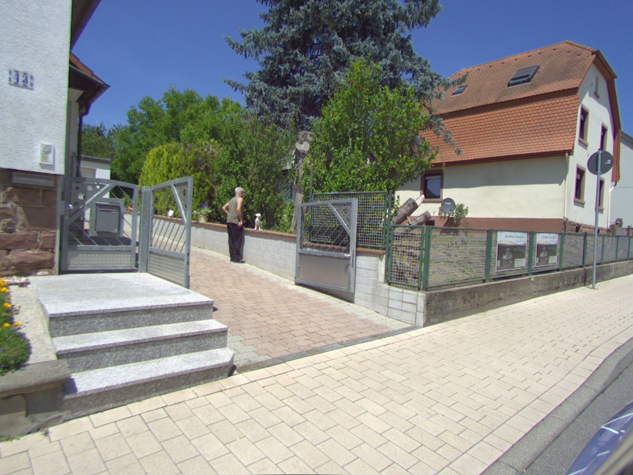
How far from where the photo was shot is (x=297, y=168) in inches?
326

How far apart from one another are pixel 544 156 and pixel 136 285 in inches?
766

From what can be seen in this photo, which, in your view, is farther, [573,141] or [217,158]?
[573,141]

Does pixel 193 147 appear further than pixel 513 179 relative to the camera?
No

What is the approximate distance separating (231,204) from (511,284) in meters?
5.80

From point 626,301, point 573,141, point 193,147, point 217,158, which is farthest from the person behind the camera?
point 573,141

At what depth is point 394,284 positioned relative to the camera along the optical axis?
5986mm

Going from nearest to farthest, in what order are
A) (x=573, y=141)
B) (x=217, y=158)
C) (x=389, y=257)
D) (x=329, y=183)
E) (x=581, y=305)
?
(x=389, y=257), (x=329, y=183), (x=581, y=305), (x=217, y=158), (x=573, y=141)

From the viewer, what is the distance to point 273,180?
32.4 ft

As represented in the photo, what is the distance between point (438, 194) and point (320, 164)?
1686 cm

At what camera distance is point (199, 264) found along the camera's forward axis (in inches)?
304

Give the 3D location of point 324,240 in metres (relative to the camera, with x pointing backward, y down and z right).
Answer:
(-7.00, 0.05, 0.14)

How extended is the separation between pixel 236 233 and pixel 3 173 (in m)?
4.78

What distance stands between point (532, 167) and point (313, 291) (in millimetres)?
16481

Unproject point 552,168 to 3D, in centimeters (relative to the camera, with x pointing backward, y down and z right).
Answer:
(-1837, -303, 1073)

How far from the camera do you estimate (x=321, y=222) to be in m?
7.12

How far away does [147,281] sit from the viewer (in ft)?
14.8

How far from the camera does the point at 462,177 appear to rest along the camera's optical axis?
22.3 m

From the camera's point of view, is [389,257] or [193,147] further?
[193,147]

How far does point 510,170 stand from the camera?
19.7 m

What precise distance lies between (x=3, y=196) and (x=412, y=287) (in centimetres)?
516

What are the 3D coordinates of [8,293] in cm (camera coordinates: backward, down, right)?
(-318, 45, -258)

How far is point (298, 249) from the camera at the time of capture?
7.24m
